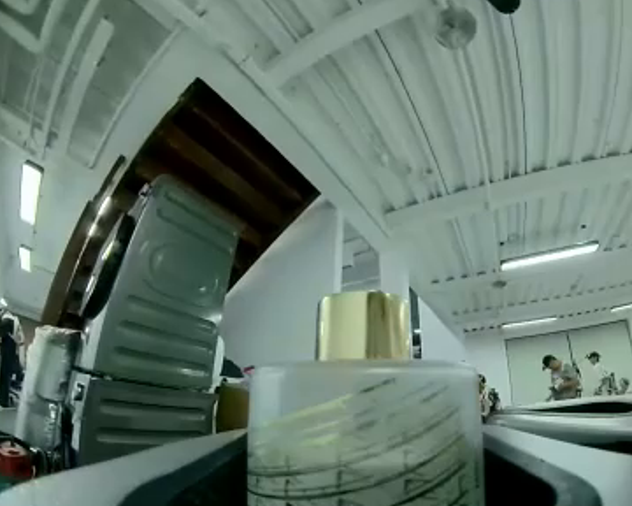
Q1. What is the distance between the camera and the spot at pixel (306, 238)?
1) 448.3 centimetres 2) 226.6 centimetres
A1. 2

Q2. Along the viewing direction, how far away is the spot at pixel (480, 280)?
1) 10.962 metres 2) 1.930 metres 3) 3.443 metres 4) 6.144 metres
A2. 3

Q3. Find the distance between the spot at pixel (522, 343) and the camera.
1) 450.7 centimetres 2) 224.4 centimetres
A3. 1

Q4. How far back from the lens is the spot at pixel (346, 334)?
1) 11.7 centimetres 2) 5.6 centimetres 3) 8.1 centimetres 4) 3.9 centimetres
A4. 3

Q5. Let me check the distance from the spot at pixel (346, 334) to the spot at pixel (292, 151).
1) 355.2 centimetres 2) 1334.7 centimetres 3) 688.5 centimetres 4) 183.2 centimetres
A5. 4

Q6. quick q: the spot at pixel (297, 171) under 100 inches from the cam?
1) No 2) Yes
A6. 2

